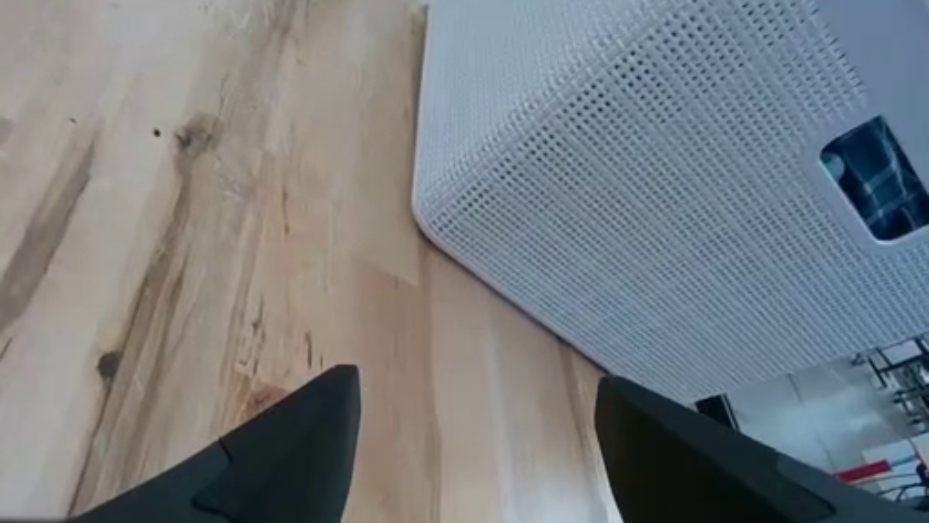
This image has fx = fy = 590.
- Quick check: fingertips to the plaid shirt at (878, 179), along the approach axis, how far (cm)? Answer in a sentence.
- Along the tool axis, the plaid shirt at (878, 179) sits beyond the tool tip by 15.9cm.
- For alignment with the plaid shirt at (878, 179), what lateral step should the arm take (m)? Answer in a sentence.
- The horizontal offset in the image from the tool tip to the plaid shirt at (878, 179) is 0.186m right.
